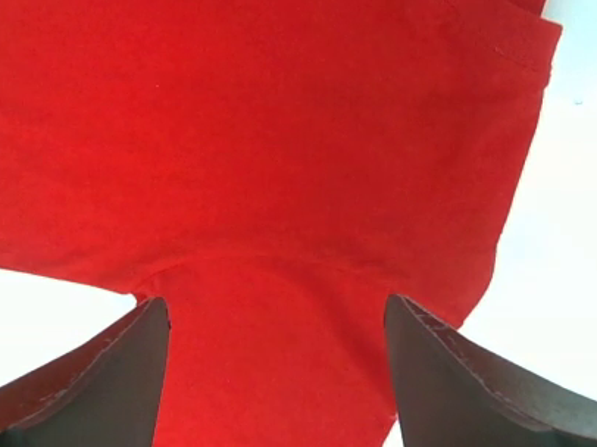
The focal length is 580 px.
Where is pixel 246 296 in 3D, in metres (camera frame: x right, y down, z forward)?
(-0.031, 0.043, 0.336)

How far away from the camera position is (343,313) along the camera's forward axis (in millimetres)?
324

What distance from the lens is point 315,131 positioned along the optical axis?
30.6 cm

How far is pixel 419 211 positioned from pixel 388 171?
0.086 feet

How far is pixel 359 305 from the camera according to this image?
322mm

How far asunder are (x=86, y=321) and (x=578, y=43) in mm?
321

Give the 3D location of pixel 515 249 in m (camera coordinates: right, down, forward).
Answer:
(0.112, 0.013, 0.299)

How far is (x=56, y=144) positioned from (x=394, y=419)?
259 millimetres

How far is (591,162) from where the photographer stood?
28.3cm

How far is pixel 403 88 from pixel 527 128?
0.204 ft

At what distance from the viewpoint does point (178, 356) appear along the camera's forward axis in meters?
0.354

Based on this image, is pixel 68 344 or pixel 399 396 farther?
pixel 68 344

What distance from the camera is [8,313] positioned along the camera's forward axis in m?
0.378

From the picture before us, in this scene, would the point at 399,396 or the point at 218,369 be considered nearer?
the point at 399,396

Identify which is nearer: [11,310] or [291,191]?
[291,191]

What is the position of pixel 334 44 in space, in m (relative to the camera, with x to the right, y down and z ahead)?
(0.018, -0.090, 0.293)

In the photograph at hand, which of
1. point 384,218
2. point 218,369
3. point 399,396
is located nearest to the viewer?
point 399,396

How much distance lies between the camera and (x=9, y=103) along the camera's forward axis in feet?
1.119

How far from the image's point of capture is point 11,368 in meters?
0.388

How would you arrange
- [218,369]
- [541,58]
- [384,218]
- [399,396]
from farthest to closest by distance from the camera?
[218,369] > [384,218] > [541,58] > [399,396]

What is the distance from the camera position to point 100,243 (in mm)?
350

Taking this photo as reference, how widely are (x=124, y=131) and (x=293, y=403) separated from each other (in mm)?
190

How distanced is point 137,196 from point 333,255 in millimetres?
120
